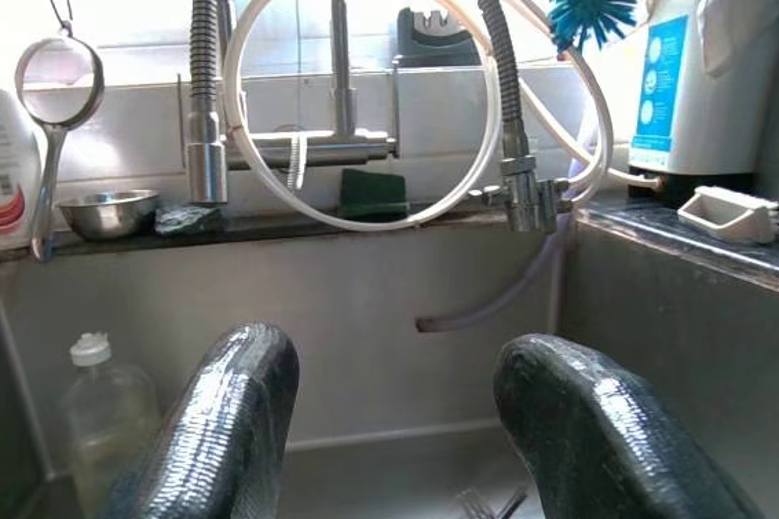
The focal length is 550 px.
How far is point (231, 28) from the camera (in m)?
0.454
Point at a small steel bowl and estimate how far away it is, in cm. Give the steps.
Location: (101, 216)
Endpoints: (68, 222), (157, 207)
Size in pixels = sqrt((157 - 68)^2 + (222 - 207)^2) = 90 px
True size ≈ 7.3 cm
Depth = focal length * true size / size in pixels = 550 * 7.3 / 90 = 44.6 cm
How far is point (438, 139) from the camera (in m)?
0.533
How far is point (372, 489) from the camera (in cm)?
49.8
